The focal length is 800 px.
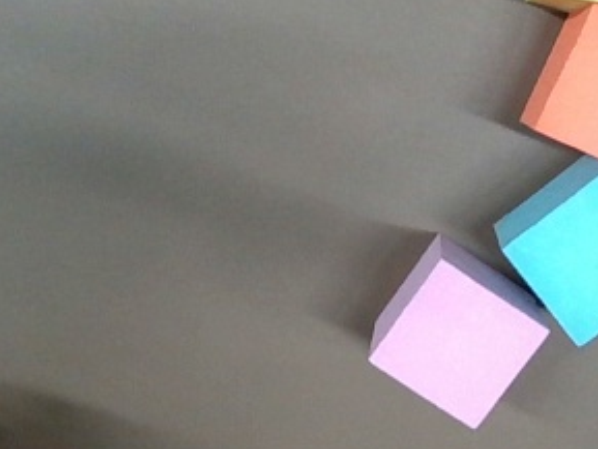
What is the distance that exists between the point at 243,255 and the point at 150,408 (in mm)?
102

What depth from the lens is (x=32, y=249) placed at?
0.448 m

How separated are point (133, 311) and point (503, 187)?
0.681ft

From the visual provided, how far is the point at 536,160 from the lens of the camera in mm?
396

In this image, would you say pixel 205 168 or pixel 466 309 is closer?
pixel 466 309

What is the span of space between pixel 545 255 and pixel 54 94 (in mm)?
260

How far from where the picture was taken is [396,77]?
1.313ft

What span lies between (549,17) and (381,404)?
0.725 ft

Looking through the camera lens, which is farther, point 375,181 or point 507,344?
point 375,181

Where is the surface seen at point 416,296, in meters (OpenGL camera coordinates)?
(0.053, -0.032, -0.356)

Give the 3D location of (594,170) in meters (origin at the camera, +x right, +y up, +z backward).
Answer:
(0.134, 0.024, -0.349)

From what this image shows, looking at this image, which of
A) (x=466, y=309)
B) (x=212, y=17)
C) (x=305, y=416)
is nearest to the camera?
(x=466, y=309)

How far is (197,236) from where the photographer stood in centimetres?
43.2

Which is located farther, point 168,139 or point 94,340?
point 94,340

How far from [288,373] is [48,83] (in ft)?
0.640

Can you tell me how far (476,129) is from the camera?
39.8cm

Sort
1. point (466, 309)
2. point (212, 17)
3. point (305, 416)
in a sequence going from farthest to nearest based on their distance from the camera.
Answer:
point (305, 416), point (212, 17), point (466, 309)

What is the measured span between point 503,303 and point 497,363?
0.093ft

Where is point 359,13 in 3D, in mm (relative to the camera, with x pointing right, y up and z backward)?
(31, 105, -397)

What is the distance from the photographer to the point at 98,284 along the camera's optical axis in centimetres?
44.6

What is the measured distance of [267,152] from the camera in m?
0.418

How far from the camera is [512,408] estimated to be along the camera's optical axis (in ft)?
1.385

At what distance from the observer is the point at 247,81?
0.413m
